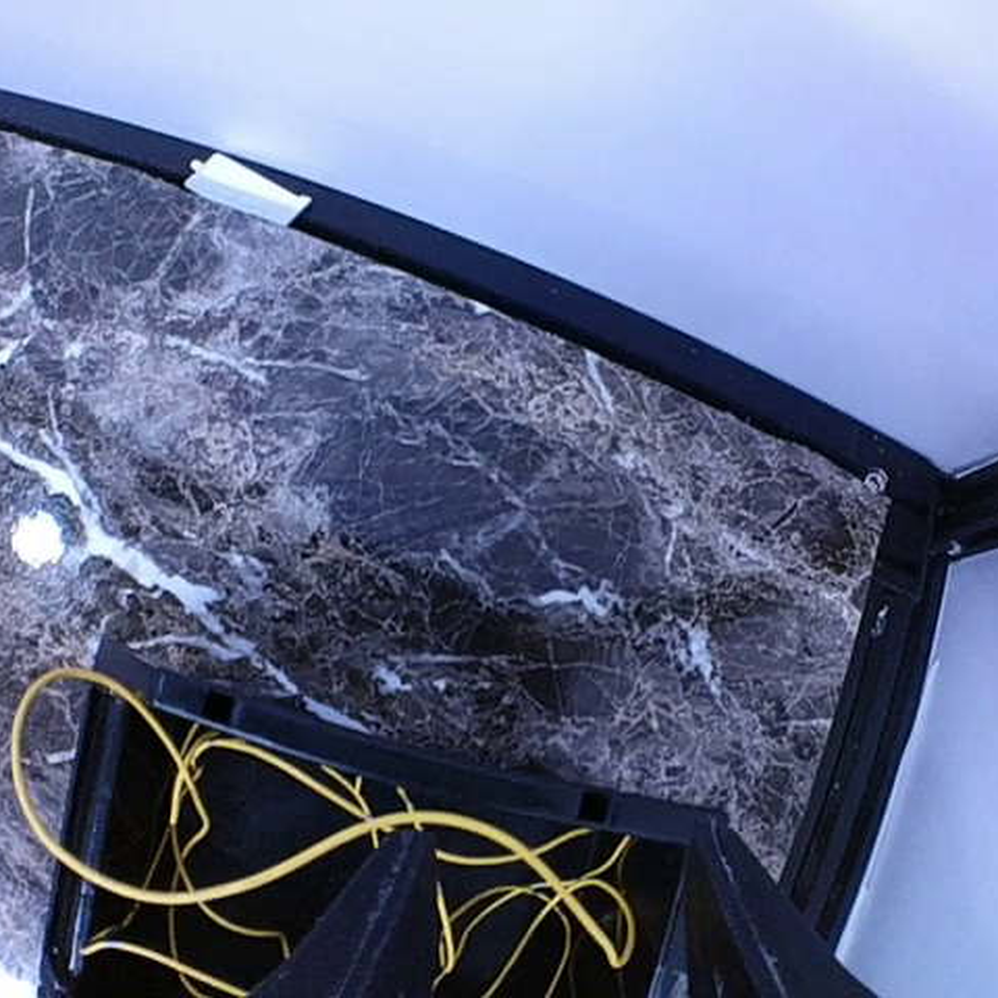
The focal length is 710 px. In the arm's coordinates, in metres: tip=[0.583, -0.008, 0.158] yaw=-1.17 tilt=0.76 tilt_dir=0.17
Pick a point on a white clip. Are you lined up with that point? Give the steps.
White clip: at (225, 181)
Going straight down, the gripper lands at: (504, 806)
Offset right in the picture: about -0.124 m
Offset up in the picture: about 0.241 m
Picture right, in the arm's axes = (cos(yaw), sin(yaw)) = (cos(-1.17), sin(-1.17)) = (0.390, -0.921)
Picture up, in the arm's axes = (-sin(yaw), cos(yaw)) = (0.921, 0.390)
Move = offset right * picture right + offset up * picture up = -0.124 * (0.390, -0.921) + 0.241 * (0.921, 0.390) = (0.174, 0.208) m
New position = tip + move = (0.583, -0.008) + (0.174, 0.208) = (0.757, 0.200) m
Length of the move = sqrt(0.174^2 + 0.208^2) = 0.271 m
Lined up (within 0.02 m)? 0.271 >= 0.02, so no
